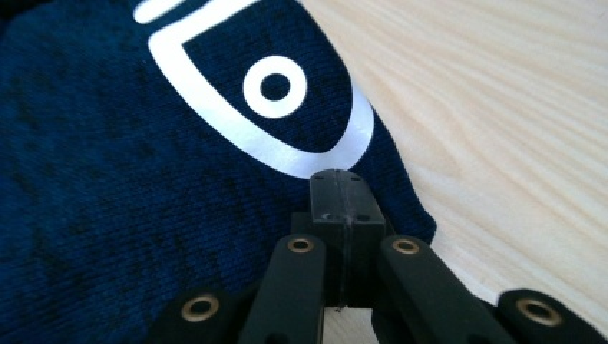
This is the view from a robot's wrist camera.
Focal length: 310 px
Please report the distance between the lens and the point at (40, 211). I need it in cm. Return JSON.
Answer:
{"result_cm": 9.8}
Please report the distance between the lens and the point at (146, 238). I need it in cm. Return JSON.
Answer:
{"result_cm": 9.7}
Please report the distance between the lens and the point at (382, 232). I need it in cm. Return JSON.
Answer:
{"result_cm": 7.5}
Please report the distance between the lens and the point at (567, 214). I need it in cm. Return JSON.
Answer:
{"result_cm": 12.4}
